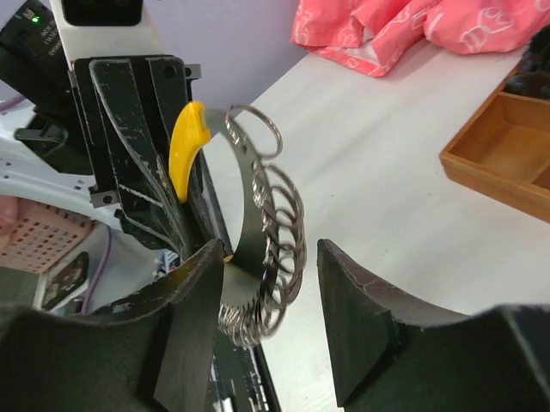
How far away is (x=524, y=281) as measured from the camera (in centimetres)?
29.2

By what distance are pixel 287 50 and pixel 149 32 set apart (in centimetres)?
55.0

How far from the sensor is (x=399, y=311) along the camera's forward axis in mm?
72

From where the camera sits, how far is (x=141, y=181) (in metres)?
0.21

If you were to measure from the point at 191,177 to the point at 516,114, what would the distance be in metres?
0.35

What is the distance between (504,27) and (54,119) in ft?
1.60

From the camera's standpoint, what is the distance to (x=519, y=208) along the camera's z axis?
0.32m

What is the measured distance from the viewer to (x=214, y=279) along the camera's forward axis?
0.399 ft

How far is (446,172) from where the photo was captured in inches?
14.37

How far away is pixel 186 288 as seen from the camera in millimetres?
89

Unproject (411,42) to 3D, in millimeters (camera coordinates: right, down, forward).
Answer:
(197, -238, 480)

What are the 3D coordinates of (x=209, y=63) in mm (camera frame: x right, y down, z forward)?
(-133, -290, 675)

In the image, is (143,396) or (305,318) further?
(305,318)

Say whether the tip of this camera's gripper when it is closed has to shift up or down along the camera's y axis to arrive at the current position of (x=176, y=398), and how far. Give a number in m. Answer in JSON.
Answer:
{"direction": "down", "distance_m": 0.029}

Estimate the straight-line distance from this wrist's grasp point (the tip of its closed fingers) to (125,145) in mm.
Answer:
103

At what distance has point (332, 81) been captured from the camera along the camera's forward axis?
0.59 m

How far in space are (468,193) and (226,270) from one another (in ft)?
1.01

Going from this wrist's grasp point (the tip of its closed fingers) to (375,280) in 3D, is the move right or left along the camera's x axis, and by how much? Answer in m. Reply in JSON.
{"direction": "right", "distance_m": 0.031}

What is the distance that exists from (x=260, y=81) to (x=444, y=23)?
0.39 meters

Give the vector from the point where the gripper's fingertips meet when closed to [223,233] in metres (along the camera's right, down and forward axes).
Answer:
(-0.083, 0.026, 0.409)

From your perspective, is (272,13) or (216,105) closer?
(272,13)

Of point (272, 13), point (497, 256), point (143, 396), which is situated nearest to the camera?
point (143, 396)

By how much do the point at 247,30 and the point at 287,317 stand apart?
0.55 meters

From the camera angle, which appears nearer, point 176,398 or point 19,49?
point 176,398

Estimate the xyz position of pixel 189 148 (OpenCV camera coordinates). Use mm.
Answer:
(-37, -26, 145)

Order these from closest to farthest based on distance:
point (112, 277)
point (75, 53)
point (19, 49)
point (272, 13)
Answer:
point (75, 53)
point (19, 49)
point (272, 13)
point (112, 277)

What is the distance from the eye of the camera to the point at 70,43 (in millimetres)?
188
